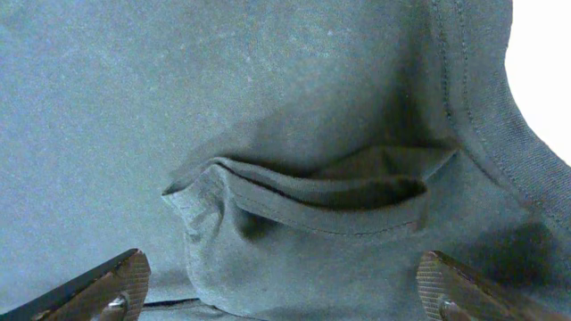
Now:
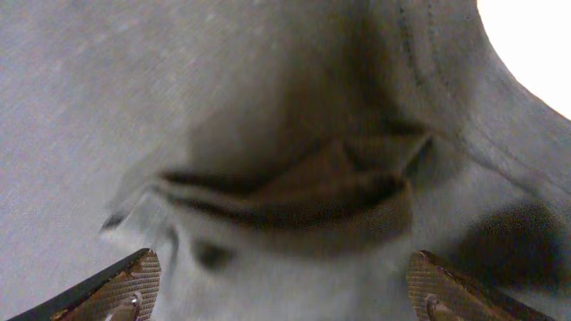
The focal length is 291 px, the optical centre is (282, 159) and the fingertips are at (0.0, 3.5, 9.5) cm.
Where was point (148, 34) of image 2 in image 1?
[239, 44]
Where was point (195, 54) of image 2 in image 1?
[273, 65]
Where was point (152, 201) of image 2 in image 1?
[214, 173]
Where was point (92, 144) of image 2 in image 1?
[169, 120]
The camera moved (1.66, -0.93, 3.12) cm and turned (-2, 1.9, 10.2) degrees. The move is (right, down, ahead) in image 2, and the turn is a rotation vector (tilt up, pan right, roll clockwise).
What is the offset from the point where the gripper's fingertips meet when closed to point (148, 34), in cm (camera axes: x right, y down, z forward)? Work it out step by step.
Same point in image 1: (239, 44)
Lens distortion: small
With the camera's turn undone = (239, 44) rotated by (2, -1.9, -10.2) degrees = (207, 42)
Parallax in x = 207 − 148 = 59 px
Pixels from centre = 207 − 282 = -75 px
Depth = (focal length × move right − pixels from centre × move ahead) ÷ parallax = (291 × 1.66 − (-75) × 3.12) ÷ 59 = (483.06 − (-234)) ÷ 59 = 717.06 ÷ 59 = 12.2 cm
Right of the camera = (x − centre x) × depth ÷ focal length = (148 − 282) × 12.2 ÷ 291 = -5.6 cm
Down from the camera = (y − centre y) × depth ÷ focal length = (34 − 159) × 12.2 ÷ 291 = -5.2 cm
Offset = (right, down, depth) − fingertips = (-5.6, -5.2, 12.2) − (0.0, 3.5, 9.5) = (-5.6, -8.7, 2.7) cm
Is that point where the fingertips would close? no
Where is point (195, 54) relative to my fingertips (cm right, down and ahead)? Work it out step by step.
Same point in image 1: (273, 65)
Lens distortion: small
With the camera's turn undone = (273, 65) rotated by (2, -1.9, -10.2) degrees = (246, 57)
Parallax in x = 246 − 195 = 51 px
Pixels from centre = 246 − 282 = -36 px
Depth = (focal length × move right − pixels from centre × move ahead) ÷ parallax = (291 × 1.66 − (-36) × 3.12) ÷ 51 = (483.06 − (-112.32)) ÷ 51 = 595.38 ÷ 51 = 11.7 cm
Right of the camera = (x − centre x) × depth ÷ focal length = (195 − 282) × 11.7 ÷ 291 = -3.5 cm
Down from the camera = (y − centre y) × depth ÷ focal length = (54 − 159) × 11.7 ÷ 291 = -4.2 cm
Offset = (right, down, depth) − fingertips = (-3.5, -4.2, 11.7) − (0.0, 3.5, 9.5) = (-3.5, -7.7, 2.2) cm
Is that point where the fingertips would close? no
